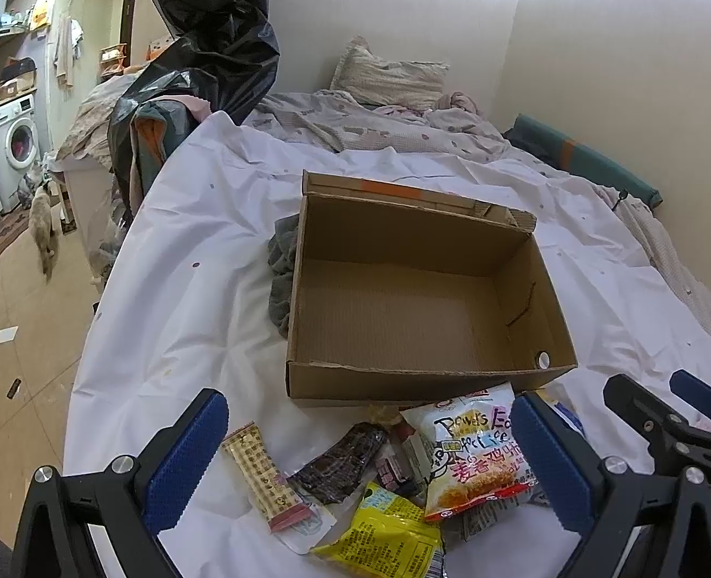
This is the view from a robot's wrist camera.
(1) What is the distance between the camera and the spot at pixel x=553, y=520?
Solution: 21.6cm
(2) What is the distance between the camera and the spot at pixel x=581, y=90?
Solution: 109.2cm
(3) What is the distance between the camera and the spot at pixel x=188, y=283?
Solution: 39.6cm
